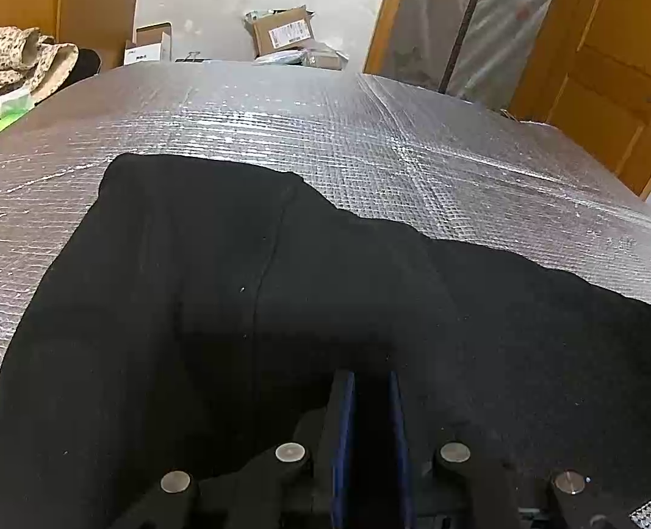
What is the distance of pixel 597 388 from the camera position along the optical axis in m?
0.140

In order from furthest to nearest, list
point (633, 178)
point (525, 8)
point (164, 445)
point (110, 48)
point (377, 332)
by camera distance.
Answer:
point (525, 8) → point (110, 48) → point (633, 178) → point (377, 332) → point (164, 445)

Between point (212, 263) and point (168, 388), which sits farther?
point (212, 263)

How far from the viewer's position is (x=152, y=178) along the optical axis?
0.537ft

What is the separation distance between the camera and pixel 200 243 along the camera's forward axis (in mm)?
142

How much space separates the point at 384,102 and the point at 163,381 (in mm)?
448

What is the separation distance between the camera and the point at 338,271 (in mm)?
142

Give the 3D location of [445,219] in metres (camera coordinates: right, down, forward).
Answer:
(0.087, -0.034, 0.262)

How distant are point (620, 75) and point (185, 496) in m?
1.514

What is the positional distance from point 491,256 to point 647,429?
5.19 inches

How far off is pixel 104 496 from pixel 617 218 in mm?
532

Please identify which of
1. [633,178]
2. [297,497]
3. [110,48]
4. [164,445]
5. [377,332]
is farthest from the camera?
[110,48]

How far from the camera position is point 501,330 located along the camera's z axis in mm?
158

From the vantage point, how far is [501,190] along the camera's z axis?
0.325 meters

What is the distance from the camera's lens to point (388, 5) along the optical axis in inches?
45.74

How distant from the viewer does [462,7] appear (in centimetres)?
136.4

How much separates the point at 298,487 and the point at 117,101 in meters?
0.437

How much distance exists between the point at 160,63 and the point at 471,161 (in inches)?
19.51

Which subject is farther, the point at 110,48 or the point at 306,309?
the point at 110,48

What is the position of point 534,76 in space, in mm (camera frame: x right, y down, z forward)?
(979, -939, 1450)

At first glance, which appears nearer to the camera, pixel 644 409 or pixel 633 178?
pixel 644 409

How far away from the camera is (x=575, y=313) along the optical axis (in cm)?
17.7

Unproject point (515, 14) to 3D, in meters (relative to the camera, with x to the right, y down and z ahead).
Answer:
(0.876, -1.254, 1.360)
